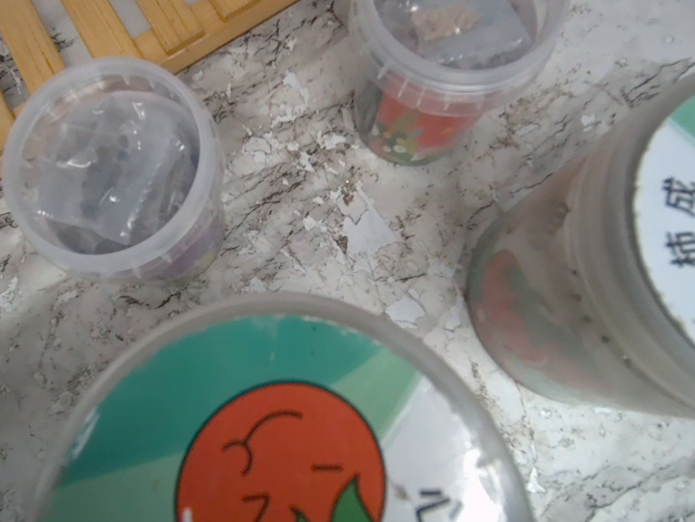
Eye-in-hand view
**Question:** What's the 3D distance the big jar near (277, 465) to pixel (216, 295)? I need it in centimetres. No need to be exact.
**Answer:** It's about 13 centimetres.

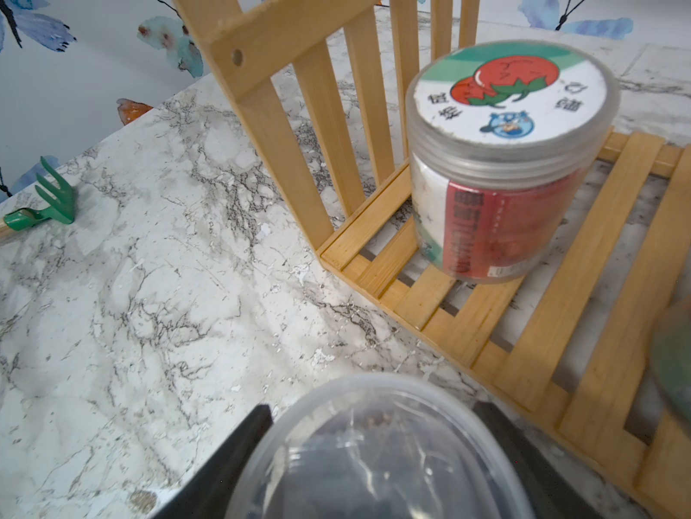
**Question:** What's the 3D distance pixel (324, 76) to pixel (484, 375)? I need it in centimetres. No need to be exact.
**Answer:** It's about 16 centimetres.

